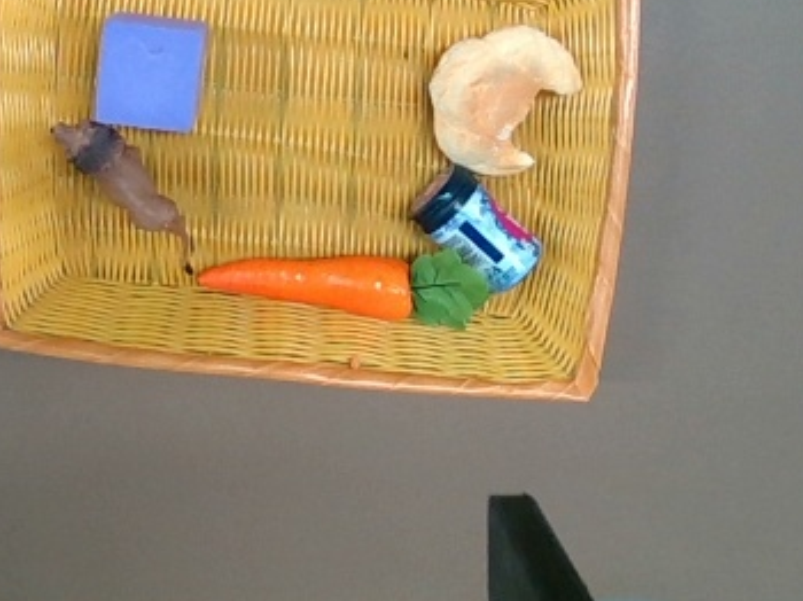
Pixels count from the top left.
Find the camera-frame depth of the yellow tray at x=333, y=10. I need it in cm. 57.5 cm
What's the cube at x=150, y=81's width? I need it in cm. 5.9 cm
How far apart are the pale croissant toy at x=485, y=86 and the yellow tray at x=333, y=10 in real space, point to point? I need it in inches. 4.4 in
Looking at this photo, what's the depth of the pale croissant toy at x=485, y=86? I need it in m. 0.538 m
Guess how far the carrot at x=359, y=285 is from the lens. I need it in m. 0.578 m
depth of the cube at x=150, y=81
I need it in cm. 52.1 cm
